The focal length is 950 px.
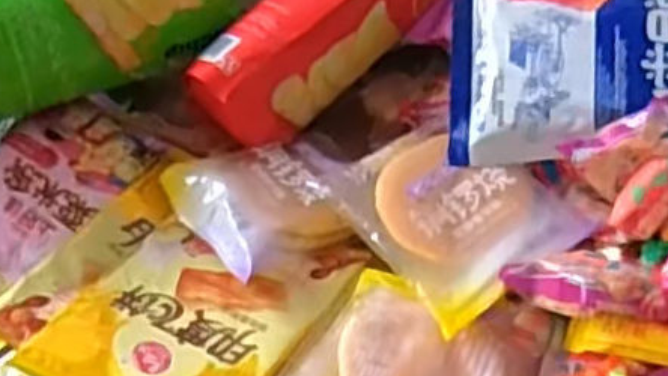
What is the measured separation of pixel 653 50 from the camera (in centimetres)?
45.5

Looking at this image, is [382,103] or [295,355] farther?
[382,103]

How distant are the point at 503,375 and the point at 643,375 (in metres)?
0.065

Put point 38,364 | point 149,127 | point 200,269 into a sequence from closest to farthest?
point 38,364
point 200,269
point 149,127

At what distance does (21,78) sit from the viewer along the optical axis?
49.4cm

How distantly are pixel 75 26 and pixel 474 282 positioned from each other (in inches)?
9.48

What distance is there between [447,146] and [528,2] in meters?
0.082

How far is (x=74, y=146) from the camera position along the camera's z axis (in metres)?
0.517

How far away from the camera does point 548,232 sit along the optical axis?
453 millimetres

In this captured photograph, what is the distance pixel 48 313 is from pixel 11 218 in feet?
0.222

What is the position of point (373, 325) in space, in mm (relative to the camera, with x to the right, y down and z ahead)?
(18, 63, 433)

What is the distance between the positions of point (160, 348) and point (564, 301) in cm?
18.4

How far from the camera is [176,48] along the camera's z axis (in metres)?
0.530

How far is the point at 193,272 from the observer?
0.470 meters

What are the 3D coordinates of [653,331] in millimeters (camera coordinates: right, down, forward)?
(142, 64, 415)

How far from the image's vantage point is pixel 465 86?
478 millimetres

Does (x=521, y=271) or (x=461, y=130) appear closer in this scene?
(x=521, y=271)

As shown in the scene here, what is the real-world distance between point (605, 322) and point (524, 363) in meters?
0.041

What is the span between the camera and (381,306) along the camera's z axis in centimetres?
44.2

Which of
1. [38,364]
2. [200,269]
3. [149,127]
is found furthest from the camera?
[149,127]

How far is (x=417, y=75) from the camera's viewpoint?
1.869 ft

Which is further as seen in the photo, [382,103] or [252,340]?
[382,103]

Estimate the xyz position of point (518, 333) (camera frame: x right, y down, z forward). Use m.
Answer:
(0.087, 0.069, 0.443)
